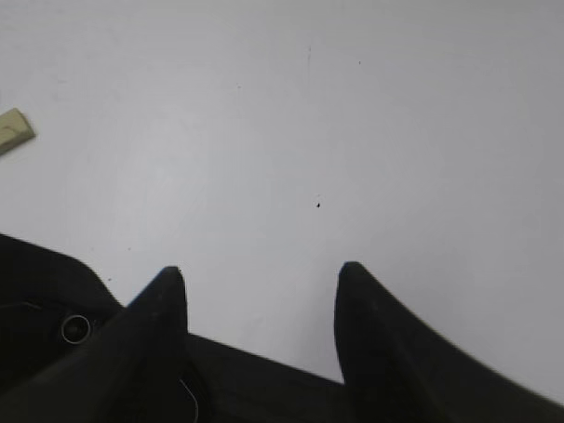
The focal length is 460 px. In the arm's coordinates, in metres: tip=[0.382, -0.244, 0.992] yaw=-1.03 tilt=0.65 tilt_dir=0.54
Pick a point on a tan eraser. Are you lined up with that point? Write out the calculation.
Tan eraser: pixel (6, 130)
Where the gripper would land, going straight down: (257, 306)
Offset right in the image: about -0.175 m
Offset up in the image: about 0.123 m
Image right, in the arm's axes = (cos(yaw), sin(yaw)) = (cos(-1.03), sin(-1.03)) = (0.515, -0.857)
Image up, in the arm's axes = (-sin(yaw), cos(yaw)) = (0.857, 0.515)
Move = offset right * image right + offset up * image up = -0.175 * (0.515, -0.857) + 0.123 * (0.857, 0.515) = (0.015, 0.213) m
Goal = tip + move = (0.382, -0.244) + (0.015, 0.213) = (0.397, -0.031) m
Length of the move = sqrt(0.015^2 + 0.213^2) = 0.214 m
Lined up (within 0.02 m)? 0.214 >= 0.02, so no
